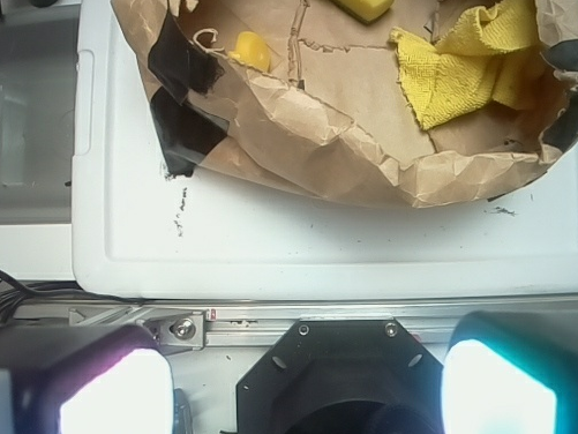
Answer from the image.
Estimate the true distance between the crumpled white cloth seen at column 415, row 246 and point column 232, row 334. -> There isn't a crumpled white cloth in this view.
Say the depth of the yellow cloth. -> 24.7 cm.
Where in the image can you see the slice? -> I can't tell, because I don't see any slice.
